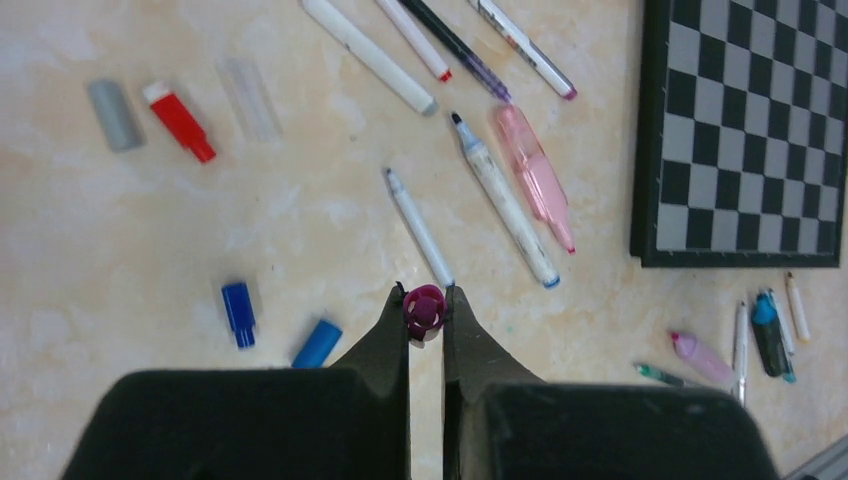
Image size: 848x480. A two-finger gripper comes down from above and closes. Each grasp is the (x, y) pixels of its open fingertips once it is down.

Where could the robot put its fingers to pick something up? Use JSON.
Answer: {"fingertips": [[402, 239], [432, 220]]}

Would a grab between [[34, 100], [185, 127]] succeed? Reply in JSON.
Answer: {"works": false, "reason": "blocked"}

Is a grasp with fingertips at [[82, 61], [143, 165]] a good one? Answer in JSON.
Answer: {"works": true}

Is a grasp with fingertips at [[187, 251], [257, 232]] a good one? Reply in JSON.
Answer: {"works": false, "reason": "misses"}

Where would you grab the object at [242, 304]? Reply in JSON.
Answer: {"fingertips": [[205, 321], [273, 303]]}

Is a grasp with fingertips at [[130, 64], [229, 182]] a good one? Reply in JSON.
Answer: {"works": true}

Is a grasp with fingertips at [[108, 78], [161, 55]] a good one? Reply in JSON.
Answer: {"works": false, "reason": "misses"}

